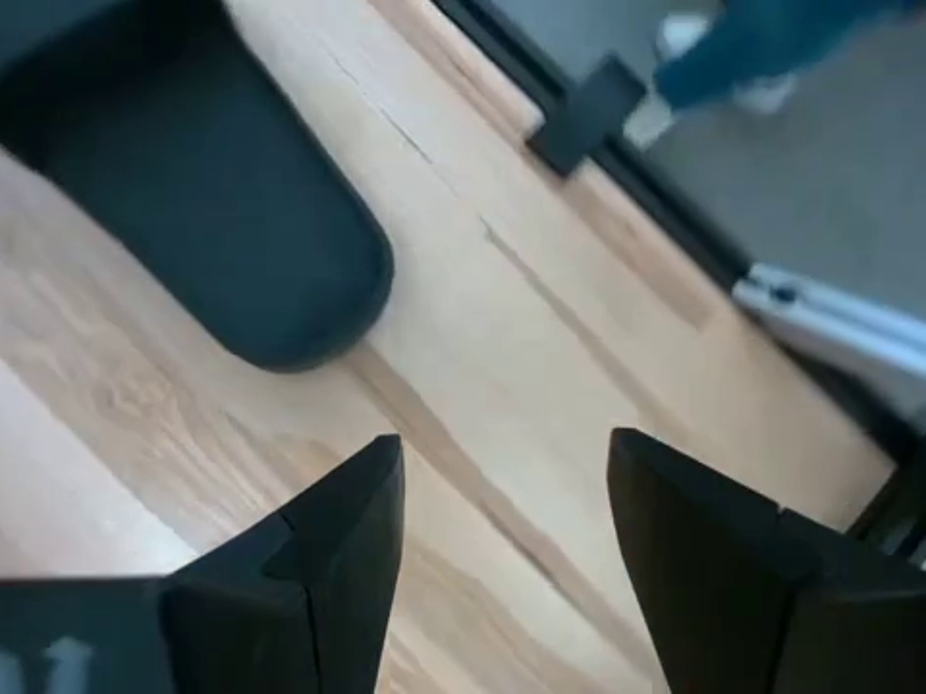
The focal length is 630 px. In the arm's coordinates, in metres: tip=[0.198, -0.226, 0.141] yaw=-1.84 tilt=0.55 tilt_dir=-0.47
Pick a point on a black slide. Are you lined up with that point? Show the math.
Black slide: pixel (118, 87)
Spot straight below the gripper: (438, 467)
Offset right in the image ≈ -0.119 m
Offset up in the image ≈ 0.134 m
Image right, in the arm's axes = (cos(yaw), sin(yaw)) = (cos(-1.84), sin(-1.84)) = (-0.266, -0.964)
Image up, in the arm's axes = (-sin(yaw), cos(yaw)) = (0.964, -0.266)
Move = offset right × image right + offset up × image up = -0.119 × (-0.266, -0.964) + 0.134 × (0.964, -0.266) = (0.161, 0.079) m
Target = tip + move = (0.198, -0.226) + (0.161, 0.079) = (0.359, -0.147) m
Distance to move = √(0.161² + 0.079²) = 0.179 m
Lined up (within 0.02 m)? 0.179 ≥ 0.02, so no
